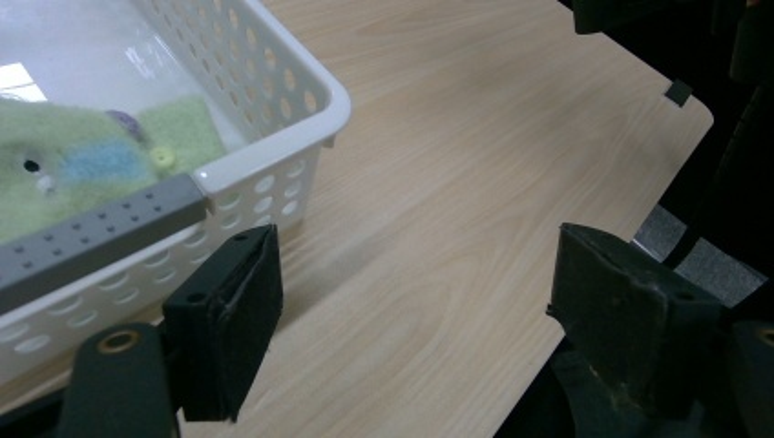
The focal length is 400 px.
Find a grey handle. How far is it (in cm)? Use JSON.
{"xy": [101, 232], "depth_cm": 9.9}
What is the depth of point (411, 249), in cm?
21.9
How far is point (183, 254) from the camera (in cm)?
15.4
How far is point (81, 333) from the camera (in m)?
0.148
